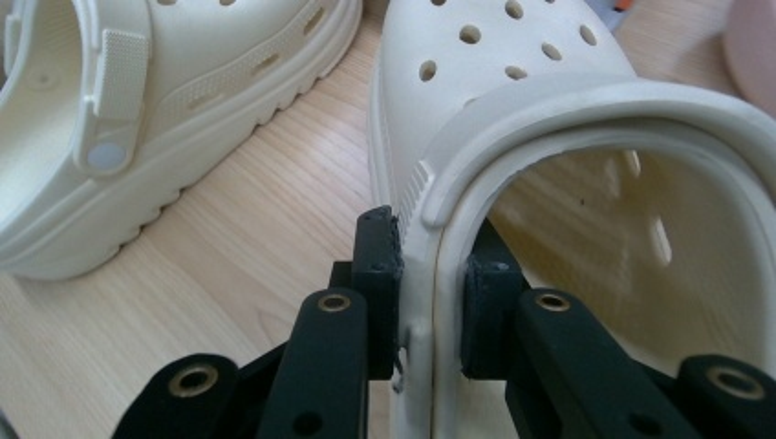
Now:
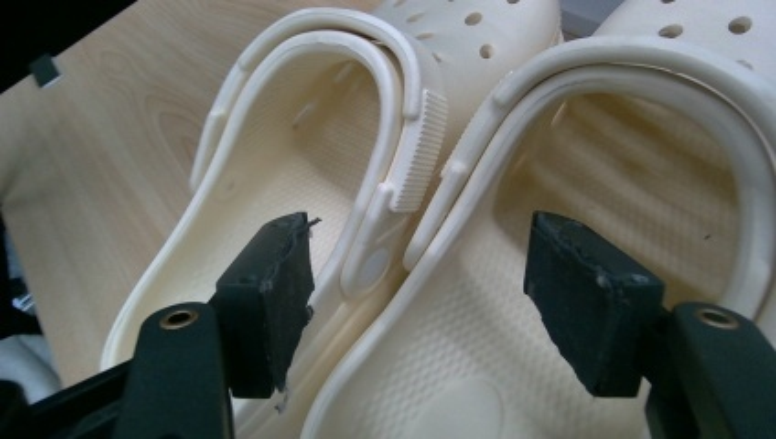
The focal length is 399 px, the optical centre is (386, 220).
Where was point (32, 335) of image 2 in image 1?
out of view
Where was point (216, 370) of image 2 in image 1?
on the gripper
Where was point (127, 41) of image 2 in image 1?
out of view
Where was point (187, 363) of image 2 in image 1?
on the gripper
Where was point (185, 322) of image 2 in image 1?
on the gripper
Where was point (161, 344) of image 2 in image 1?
on the gripper
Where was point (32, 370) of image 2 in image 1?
out of view
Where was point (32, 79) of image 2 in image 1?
out of view
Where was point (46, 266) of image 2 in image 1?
out of view
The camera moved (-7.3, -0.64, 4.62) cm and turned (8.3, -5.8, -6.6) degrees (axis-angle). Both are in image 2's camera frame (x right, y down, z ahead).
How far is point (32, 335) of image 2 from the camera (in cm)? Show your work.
Same point in image 1: out of view, so can't triangulate
Depth by eye ≈ 22.1 cm
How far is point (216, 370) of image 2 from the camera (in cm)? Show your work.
Same point in image 1: it moves with the camera, so can't triangulate
Depth by eye ≈ 5.8 cm
